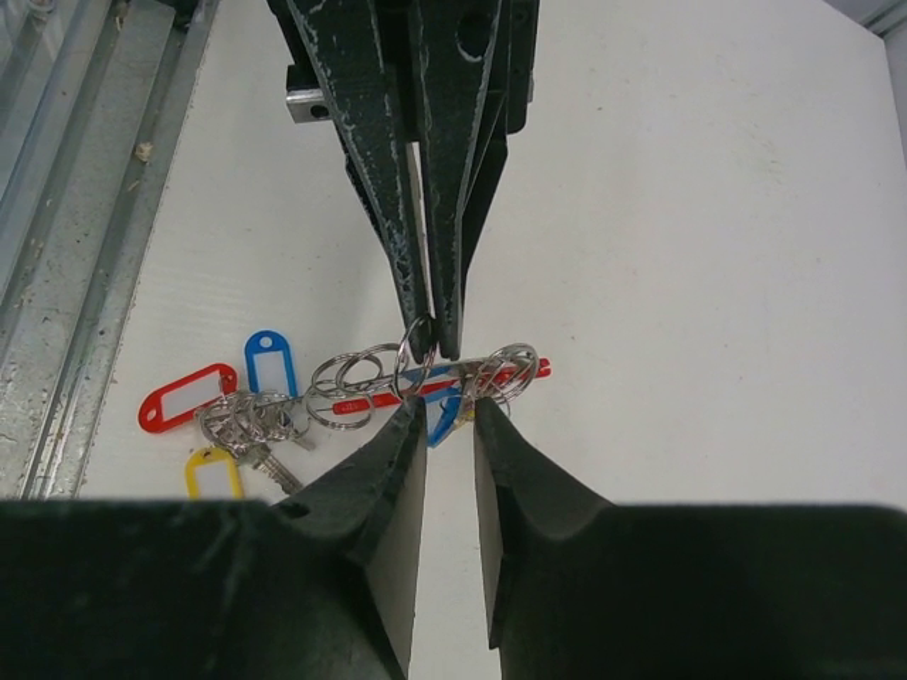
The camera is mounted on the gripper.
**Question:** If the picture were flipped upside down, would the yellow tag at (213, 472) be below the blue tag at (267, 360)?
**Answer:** no

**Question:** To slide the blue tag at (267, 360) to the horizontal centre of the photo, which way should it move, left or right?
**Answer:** right

